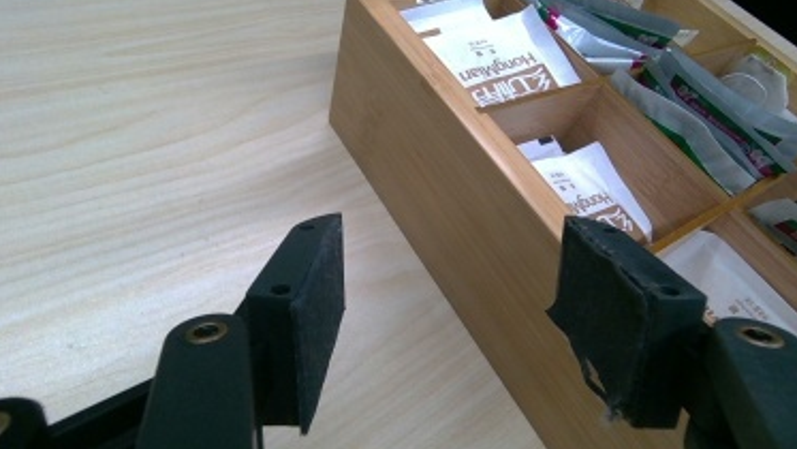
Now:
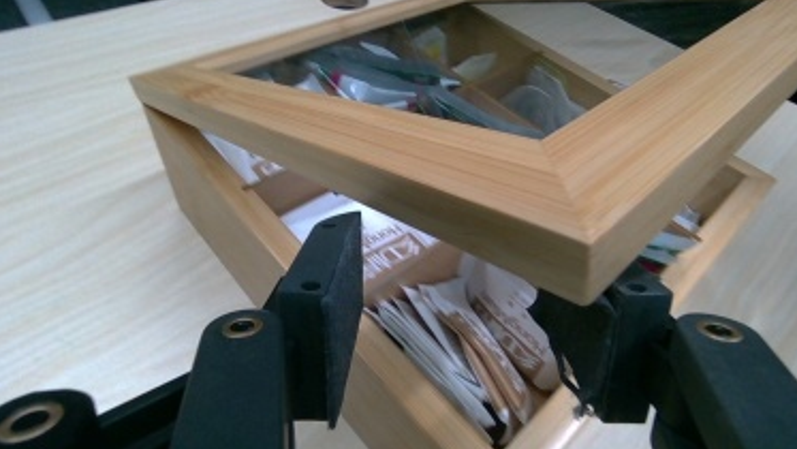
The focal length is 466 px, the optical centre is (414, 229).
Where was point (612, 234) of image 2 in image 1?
moved
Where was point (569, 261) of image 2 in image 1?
on the gripper
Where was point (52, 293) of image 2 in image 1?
[196, 184]
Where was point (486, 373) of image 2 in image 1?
hidden
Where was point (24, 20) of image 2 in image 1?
out of view
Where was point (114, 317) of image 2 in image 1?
[262, 226]
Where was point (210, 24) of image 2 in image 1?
out of view
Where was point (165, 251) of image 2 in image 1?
[315, 166]
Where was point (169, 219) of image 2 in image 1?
[319, 132]
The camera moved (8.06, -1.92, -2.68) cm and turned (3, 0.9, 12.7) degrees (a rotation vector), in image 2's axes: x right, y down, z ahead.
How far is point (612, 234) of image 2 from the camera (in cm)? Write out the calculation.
Match in image 1: it moved, so can't triangulate
Estimated depth ≈ 7.0 cm
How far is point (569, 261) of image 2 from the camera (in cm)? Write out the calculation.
Match in image 1: it moves with the camera, so can't triangulate
Estimated depth ≈ 7.1 cm
